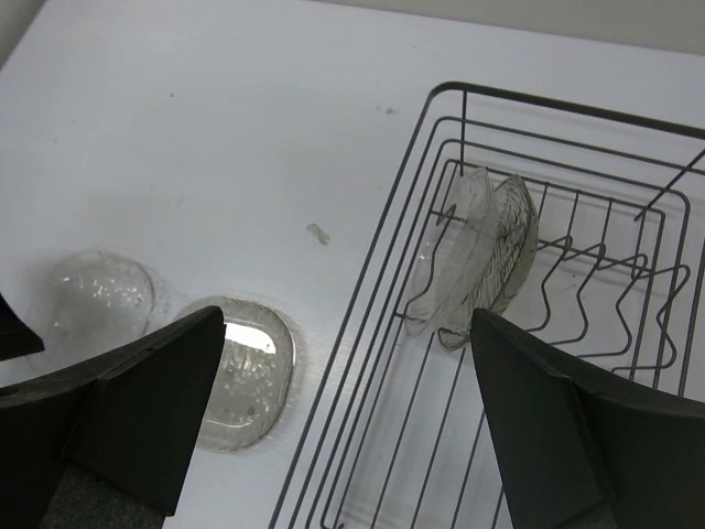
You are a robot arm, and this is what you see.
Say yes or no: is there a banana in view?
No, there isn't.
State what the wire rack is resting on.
A white surface.
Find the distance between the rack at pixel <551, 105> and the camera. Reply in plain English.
The rack at pixel <551, 105> sits about 351 mm away.
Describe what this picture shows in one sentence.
A gripper's dark fingers reach over a white surface holding a dark wire dish rack with two clear dishes standing in it and two more clear dishes lying beside it.
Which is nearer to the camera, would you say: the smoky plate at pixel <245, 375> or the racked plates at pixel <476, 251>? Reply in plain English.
The racked plates are closer to the camera.
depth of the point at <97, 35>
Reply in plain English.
Estimated at 608 mm.
